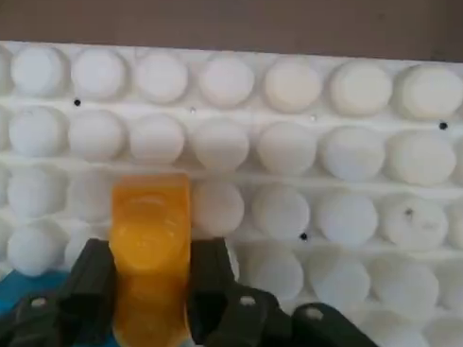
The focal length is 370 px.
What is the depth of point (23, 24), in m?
0.219
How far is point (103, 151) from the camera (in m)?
0.185
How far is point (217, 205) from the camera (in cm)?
17.9
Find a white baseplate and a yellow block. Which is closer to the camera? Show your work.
White baseplate: at (346, 157), depth ≈ 17.1 cm
Yellow block: at (150, 265), depth ≈ 11.9 cm
Compare the depths: 11.9 < 17.1
Closer: yellow block
